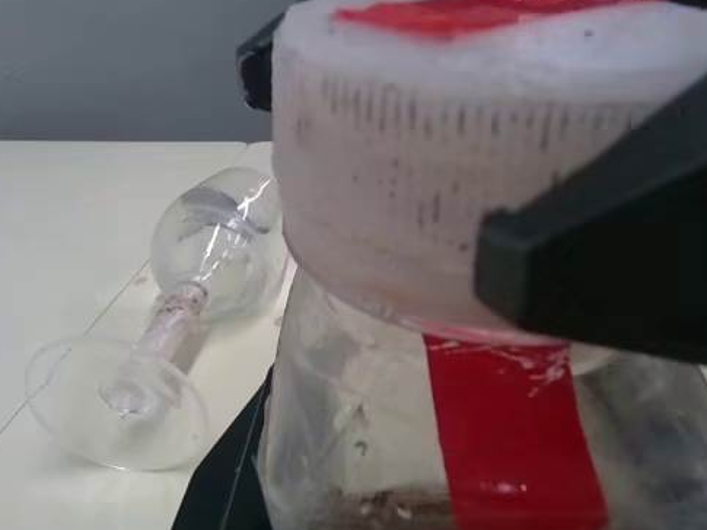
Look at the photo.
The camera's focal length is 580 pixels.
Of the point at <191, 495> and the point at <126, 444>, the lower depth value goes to the point at <191, 495>.
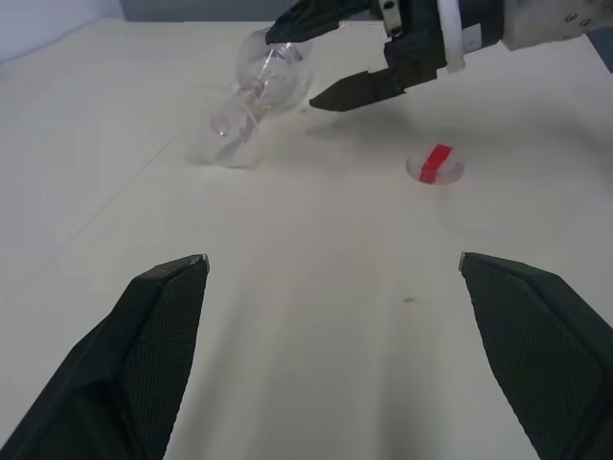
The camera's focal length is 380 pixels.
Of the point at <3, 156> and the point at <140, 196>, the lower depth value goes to the point at <140, 196>.
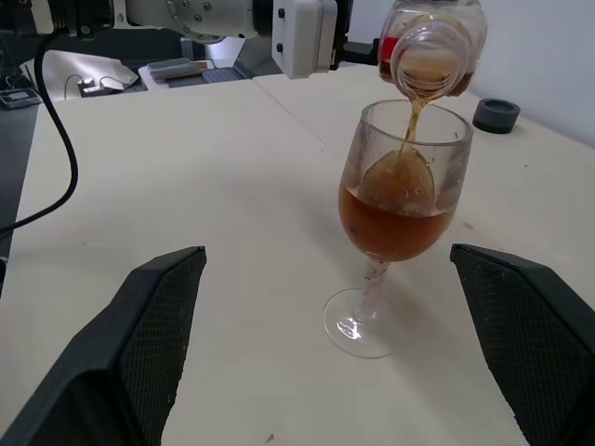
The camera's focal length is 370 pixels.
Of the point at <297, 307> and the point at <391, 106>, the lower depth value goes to the point at <391, 106>.
